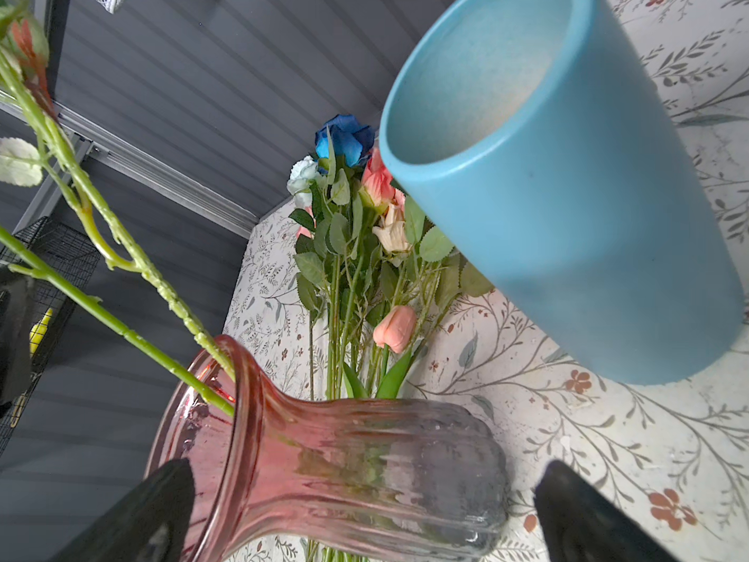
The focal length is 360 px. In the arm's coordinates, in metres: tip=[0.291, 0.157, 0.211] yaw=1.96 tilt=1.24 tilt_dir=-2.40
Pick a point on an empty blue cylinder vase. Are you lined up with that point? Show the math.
Empty blue cylinder vase: pixel (563, 187)
Going straight down, the gripper lands at: (614, 526)
Offset right in the image ≈ 0.066 m, ignoring height (the point only appears left of the landing spot because of the viewpoint)
Offset up in the image ≈ 0.065 m
Image right, in the arm's axes = (cos(yaw), sin(yaw)) = (cos(1.96), sin(1.96)) = (-0.379, 0.925)
Image up, in the arm's axes = (-sin(yaw), cos(yaw)) = (-0.925, -0.379)
Move = offset right · image right + offset up · image up = 0.066 · (-0.379, 0.925) + 0.065 · (-0.925, -0.379) = (-0.085, 0.036) m
New position = tip + move = (0.291, 0.157) + (-0.085, 0.036) = (0.206, 0.193) m
Length of the move = √((-0.085)² + 0.036²) = 0.092 m
Lined up (within 0.02 m)? 0.092 ≥ 0.02, so no
